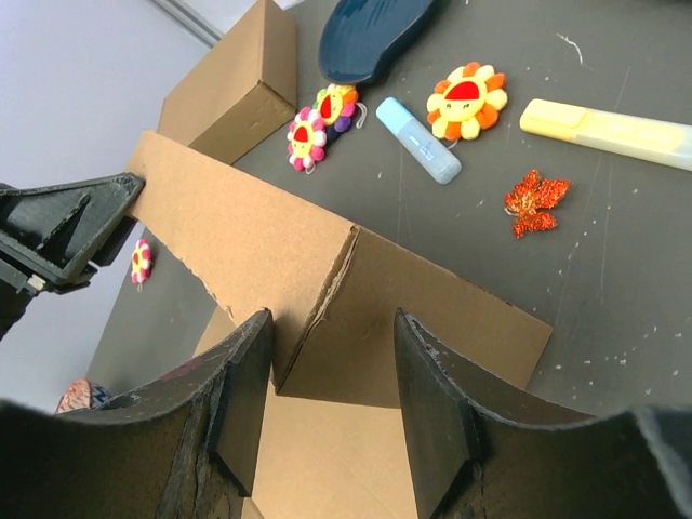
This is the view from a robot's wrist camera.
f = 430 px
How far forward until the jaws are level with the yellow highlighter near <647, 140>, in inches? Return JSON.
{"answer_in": 5.1}
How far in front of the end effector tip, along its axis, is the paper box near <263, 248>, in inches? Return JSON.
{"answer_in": 1.2}
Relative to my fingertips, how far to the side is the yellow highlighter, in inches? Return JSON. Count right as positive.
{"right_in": 7.1}
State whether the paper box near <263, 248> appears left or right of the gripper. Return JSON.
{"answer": "left"}
